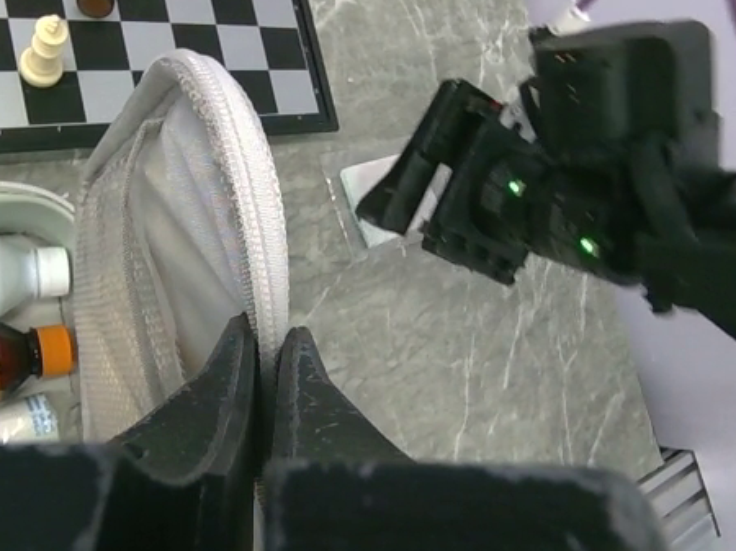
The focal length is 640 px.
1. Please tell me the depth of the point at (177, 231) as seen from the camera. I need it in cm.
around 16.6 cm
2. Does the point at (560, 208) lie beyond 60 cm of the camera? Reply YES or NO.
NO
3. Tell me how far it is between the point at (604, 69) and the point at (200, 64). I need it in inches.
around 7.9 in
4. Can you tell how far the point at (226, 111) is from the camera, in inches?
around 5.1 in
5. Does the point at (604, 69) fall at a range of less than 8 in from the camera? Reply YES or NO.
NO
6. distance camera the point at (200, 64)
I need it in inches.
around 5.4 in
